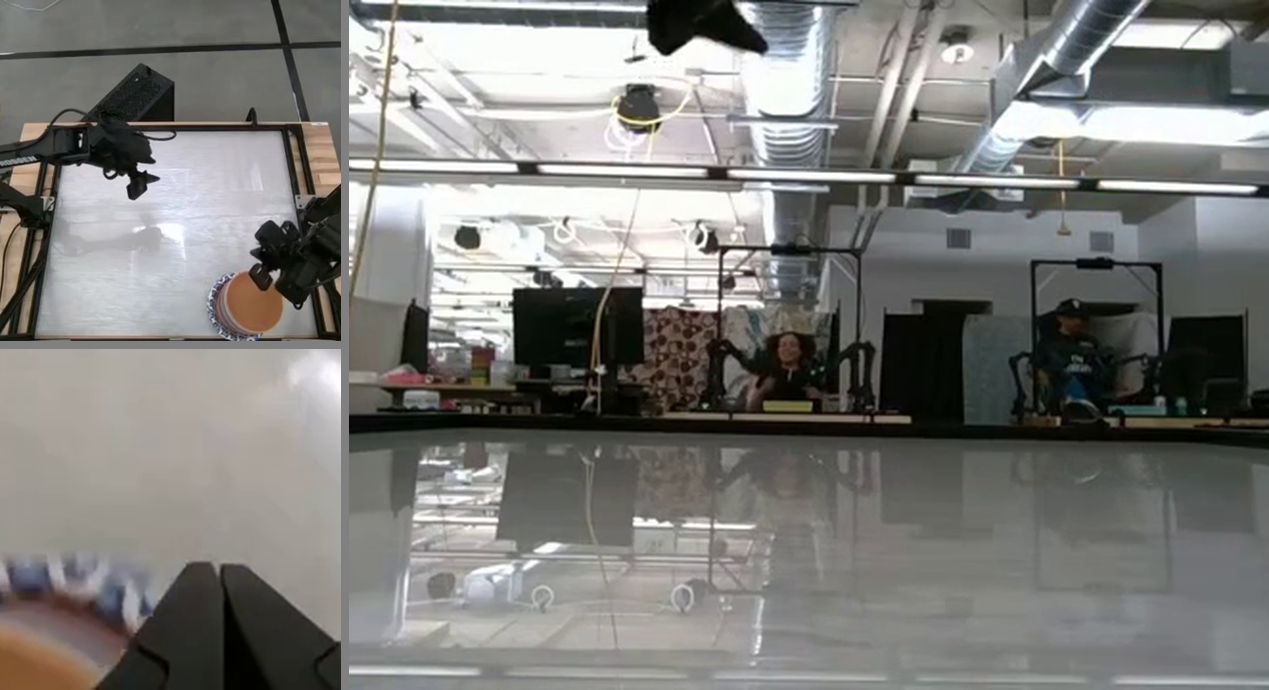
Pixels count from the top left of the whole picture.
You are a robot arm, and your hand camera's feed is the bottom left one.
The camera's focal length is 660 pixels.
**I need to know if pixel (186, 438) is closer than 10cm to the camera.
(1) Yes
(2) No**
(2) No

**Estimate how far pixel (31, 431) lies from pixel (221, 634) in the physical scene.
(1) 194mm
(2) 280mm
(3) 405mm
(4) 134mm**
(2) 280mm

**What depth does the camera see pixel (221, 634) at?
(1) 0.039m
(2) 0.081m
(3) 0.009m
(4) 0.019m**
(2) 0.081m

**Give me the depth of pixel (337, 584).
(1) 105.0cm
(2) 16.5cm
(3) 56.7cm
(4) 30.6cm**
(4) 30.6cm

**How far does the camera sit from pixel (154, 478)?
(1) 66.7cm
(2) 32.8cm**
(2) 32.8cm

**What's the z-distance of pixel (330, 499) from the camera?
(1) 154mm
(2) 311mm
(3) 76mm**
(2) 311mm

